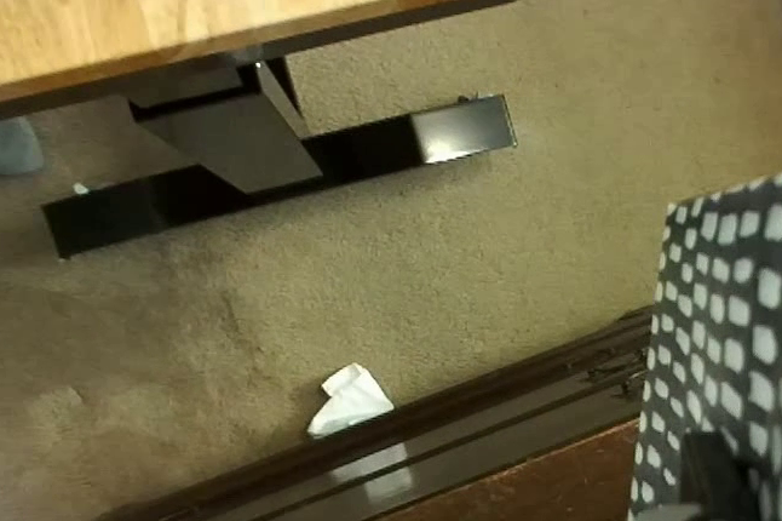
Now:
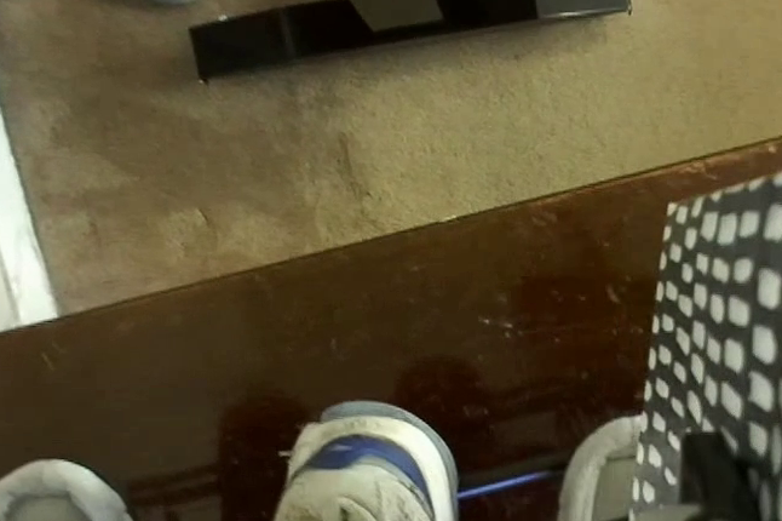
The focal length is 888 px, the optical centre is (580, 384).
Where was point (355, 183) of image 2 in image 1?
[243, 340]
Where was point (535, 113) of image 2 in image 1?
[427, 248]
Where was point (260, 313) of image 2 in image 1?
out of view
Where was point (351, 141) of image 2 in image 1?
[234, 296]
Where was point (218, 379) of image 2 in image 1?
out of view
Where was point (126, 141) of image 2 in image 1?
out of view
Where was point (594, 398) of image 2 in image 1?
out of view
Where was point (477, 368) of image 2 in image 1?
out of view
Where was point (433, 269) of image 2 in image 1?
out of view
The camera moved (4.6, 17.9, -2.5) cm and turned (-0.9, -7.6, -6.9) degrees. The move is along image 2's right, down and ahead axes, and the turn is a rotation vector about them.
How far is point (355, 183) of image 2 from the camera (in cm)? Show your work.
Match in image 1: (243, 340)
Lens distortion: small
Corrected for the turn = (243, 340) rotated by (0.9, 7.6, 6.9) degrees = (380, 296)
Parallax in y = 296 - 183 = 113 px
Pixels from centre = 296 - 384 = -88 px
Depth = (focal length * move down - pixels from centre * move ahead) / parallax = (888 * 17.9 - (-88) * (-2.5)) / 113 = (15895.2 - 220) / 113 = 15675.2 / 113 = 138.7 cm
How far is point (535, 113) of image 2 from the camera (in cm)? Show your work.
Match in image 1: (427, 248)
Lens distortion: small
Corrected for the turn = (427, 248) rotated by (0.9, 7.6, 6.9) degrees = (564, 225)
Parallax in y = 225 - 113 = 112 px
Pixels from centre = 225 - 384 = -159 px
Depth = (focal length * move down - pixels from centre * move ahead) / parallax = (888 * 17.9 - (-159) * (-2.5)) / 112 = (15895.2 - 397.5) / 112 = 15497.7 / 112 = 138.4 cm
